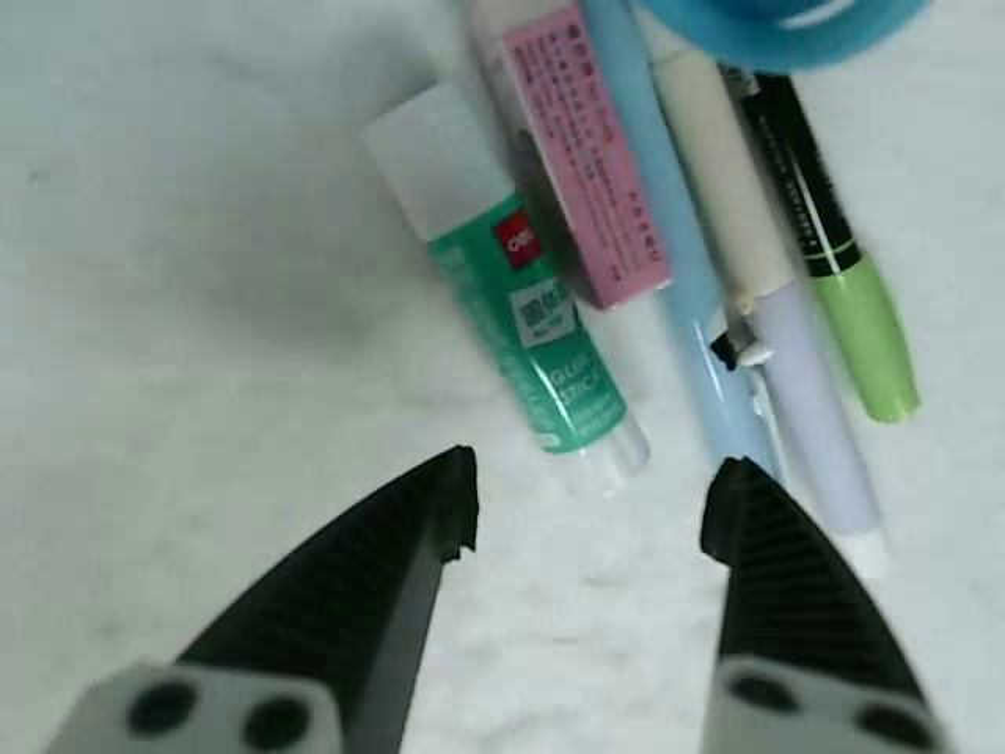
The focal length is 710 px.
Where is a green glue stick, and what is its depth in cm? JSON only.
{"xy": [456, 192], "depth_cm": 13.1}
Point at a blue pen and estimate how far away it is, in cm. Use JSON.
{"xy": [693, 302], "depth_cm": 15.1}
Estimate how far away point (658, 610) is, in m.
0.177
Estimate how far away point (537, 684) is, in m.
0.174
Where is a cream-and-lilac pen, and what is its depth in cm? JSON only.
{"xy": [751, 244], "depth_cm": 15.0}
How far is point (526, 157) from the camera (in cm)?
14.6
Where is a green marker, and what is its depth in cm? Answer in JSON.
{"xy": [853, 291], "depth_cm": 15.6}
